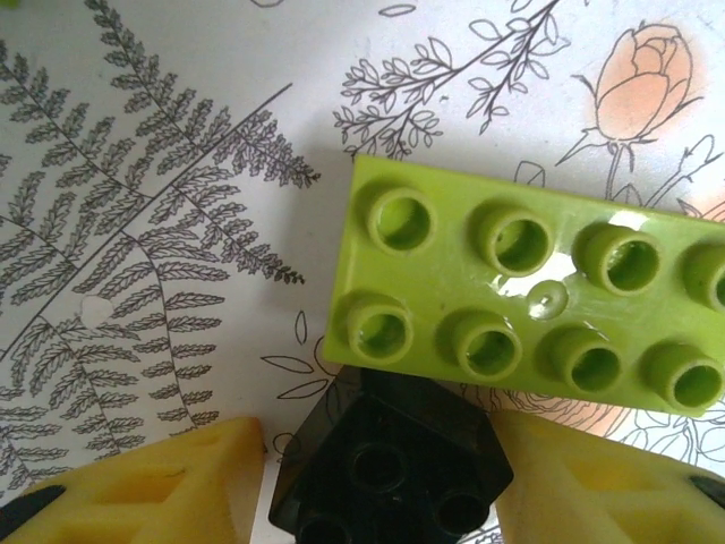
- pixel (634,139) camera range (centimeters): 7.8
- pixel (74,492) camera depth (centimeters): 6.3
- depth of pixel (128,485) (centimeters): 7.0
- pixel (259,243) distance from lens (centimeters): 8.2
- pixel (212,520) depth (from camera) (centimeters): 6.7
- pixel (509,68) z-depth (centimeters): 7.4
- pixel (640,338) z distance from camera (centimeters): 6.7
